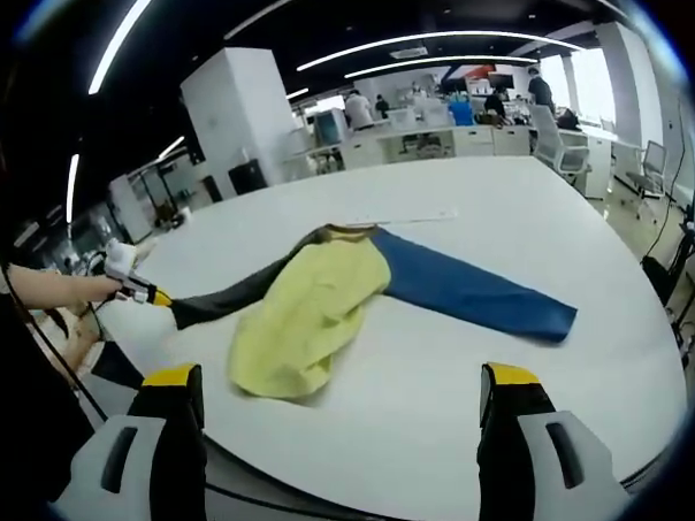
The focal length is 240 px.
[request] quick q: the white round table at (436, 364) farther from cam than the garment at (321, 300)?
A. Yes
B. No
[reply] B
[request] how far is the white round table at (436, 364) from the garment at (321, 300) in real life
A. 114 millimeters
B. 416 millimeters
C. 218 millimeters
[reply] C
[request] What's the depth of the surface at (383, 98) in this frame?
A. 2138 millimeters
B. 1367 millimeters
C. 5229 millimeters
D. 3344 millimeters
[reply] C
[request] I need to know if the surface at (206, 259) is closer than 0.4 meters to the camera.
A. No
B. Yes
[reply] A
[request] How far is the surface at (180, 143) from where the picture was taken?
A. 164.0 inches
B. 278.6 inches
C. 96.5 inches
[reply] A
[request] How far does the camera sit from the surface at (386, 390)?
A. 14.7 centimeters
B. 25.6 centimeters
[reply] B
